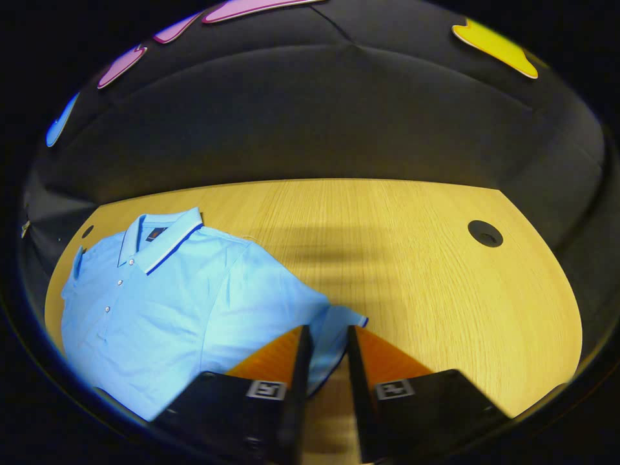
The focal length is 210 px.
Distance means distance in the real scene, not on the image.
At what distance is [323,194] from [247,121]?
154 mm

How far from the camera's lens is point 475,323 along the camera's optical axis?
119 millimetres

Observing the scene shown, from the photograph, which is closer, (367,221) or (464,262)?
(464,262)

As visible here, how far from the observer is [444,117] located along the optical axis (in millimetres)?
183

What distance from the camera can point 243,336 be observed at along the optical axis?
0.144 metres

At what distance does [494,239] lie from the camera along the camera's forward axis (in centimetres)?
18.2

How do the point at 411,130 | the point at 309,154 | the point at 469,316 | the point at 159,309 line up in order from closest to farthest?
the point at 469,316
the point at 159,309
the point at 411,130
the point at 309,154

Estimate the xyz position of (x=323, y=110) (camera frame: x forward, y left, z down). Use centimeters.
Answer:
(20.7, -1.2, -16.5)

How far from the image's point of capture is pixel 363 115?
208 millimetres

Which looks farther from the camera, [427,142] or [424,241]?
[427,142]

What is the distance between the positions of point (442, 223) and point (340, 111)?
0.646 feet

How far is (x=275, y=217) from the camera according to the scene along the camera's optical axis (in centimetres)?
25.0

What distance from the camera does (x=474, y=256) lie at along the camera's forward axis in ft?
0.558

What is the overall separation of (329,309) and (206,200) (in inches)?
10.63

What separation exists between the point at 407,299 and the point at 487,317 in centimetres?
8.7

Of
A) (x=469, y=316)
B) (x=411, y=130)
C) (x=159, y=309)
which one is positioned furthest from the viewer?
(x=411, y=130)

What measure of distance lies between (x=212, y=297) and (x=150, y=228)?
214 mm

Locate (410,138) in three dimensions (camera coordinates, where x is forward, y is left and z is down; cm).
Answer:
(22.5, -13.0, -14.3)

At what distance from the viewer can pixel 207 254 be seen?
214mm

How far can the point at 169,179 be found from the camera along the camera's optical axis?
0.315 metres

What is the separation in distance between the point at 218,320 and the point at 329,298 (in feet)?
0.330

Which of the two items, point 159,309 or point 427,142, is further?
point 427,142

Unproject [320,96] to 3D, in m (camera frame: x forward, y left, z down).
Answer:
(0.189, -0.007, -0.177)
